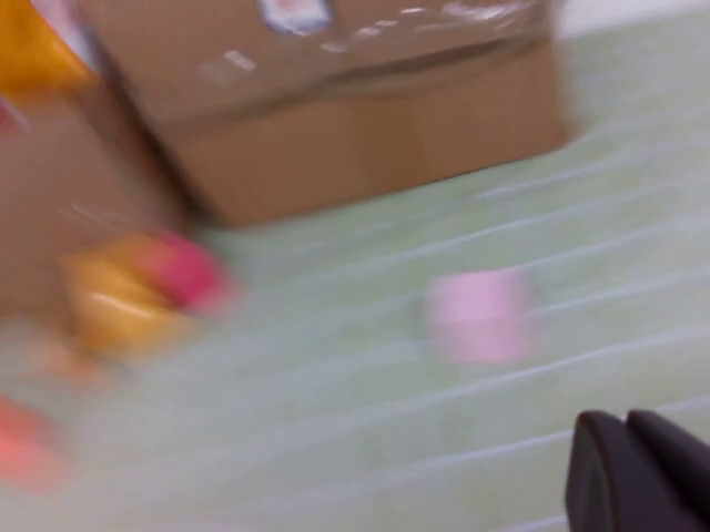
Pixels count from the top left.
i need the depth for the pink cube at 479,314 Its depth is about 0.334 meters.
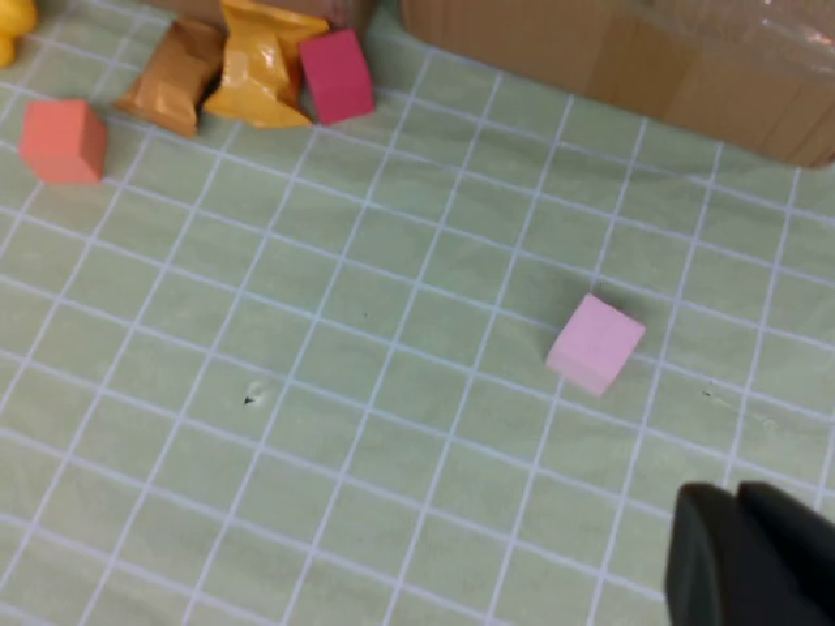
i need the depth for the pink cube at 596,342 Its depth is about 0.403 meters.
